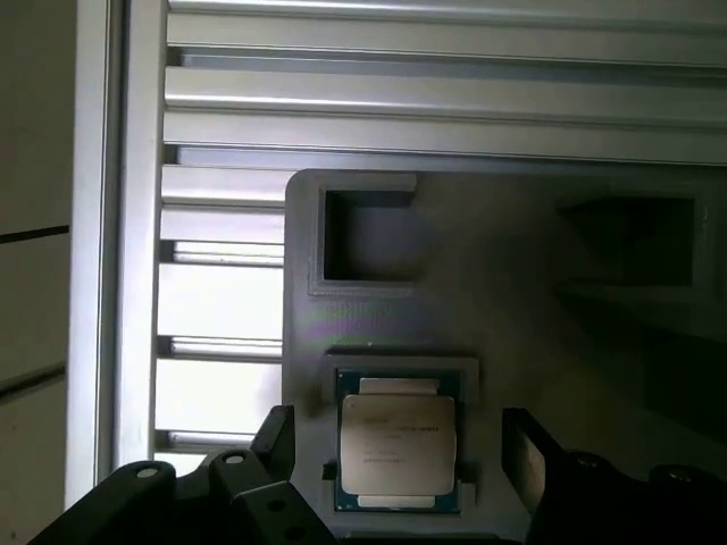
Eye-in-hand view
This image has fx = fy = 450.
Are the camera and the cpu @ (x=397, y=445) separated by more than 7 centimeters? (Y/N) Y
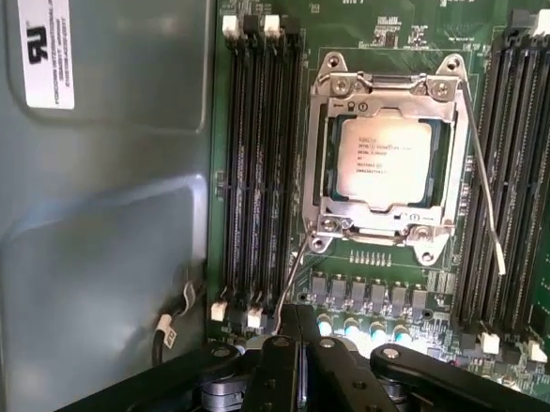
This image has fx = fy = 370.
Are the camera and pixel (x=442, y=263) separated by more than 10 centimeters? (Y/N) Y
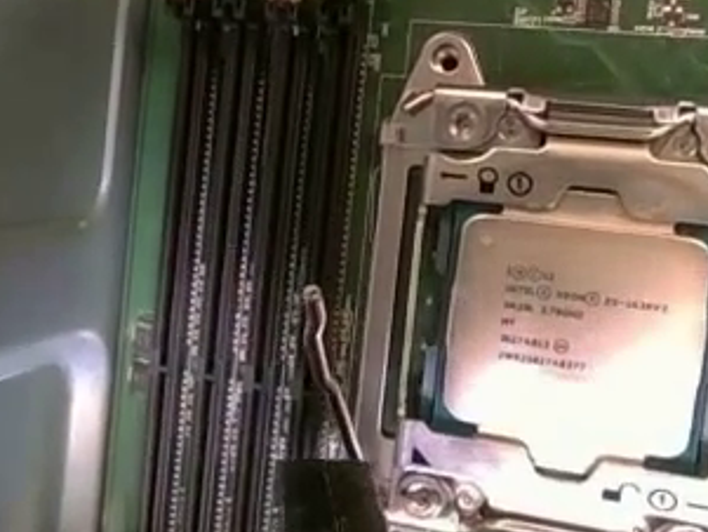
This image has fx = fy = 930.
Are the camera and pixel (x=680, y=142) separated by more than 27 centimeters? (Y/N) N
